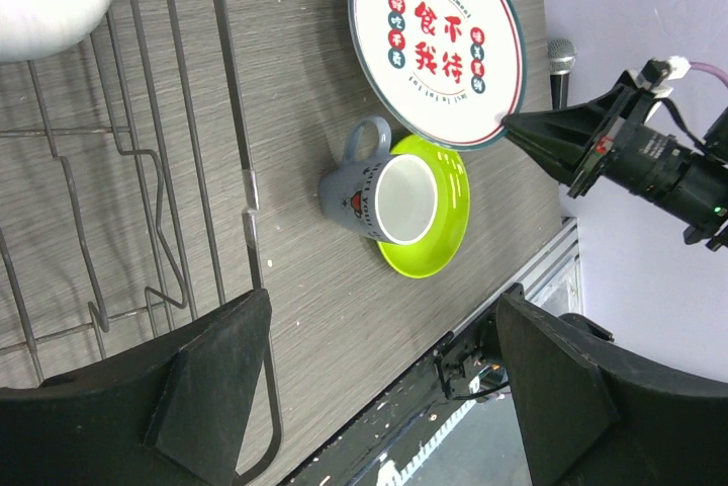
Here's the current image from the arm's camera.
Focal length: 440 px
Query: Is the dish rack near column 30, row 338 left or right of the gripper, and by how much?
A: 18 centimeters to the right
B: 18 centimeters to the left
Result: B
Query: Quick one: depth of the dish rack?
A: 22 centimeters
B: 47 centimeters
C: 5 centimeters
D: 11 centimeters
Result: A
